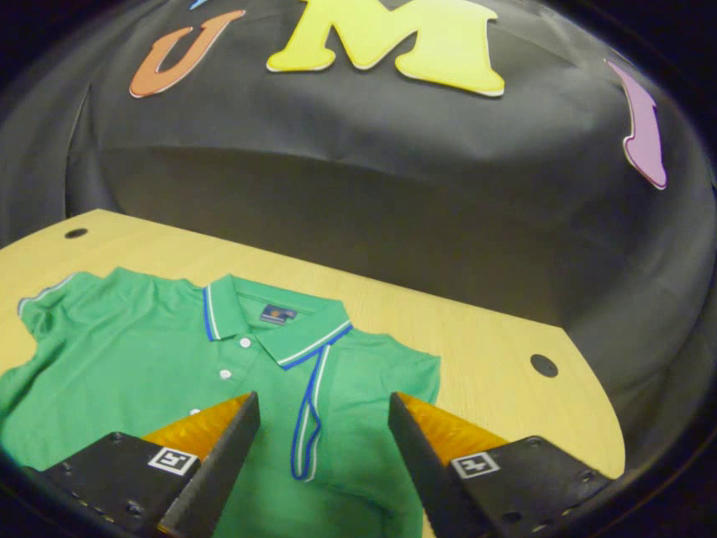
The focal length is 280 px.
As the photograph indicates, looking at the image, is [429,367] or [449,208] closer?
[429,367]

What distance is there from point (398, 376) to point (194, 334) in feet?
0.651

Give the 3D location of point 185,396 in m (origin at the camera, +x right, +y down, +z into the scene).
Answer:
(-0.129, 0.109, 0.151)

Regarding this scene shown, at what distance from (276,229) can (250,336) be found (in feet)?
0.707

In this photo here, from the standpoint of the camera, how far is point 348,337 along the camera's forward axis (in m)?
0.280

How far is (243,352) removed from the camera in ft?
0.693

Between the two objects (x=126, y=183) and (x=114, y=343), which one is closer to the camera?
(x=114, y=343)

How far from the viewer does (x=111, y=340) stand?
0.155m

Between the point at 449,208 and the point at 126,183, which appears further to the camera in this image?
the point at 126,183

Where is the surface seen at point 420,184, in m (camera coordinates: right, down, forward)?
(0.082, -0.124, 0.327)

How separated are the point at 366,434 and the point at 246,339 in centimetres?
14.2

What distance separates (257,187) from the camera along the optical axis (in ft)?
1.171

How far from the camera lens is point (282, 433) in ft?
0.494

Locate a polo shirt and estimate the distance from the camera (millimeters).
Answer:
[143, 367], 153 millimeters

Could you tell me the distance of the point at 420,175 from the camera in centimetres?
32.1

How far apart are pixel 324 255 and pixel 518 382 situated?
0.338m

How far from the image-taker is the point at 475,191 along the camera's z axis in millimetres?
318

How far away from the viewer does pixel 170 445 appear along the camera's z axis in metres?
0.066
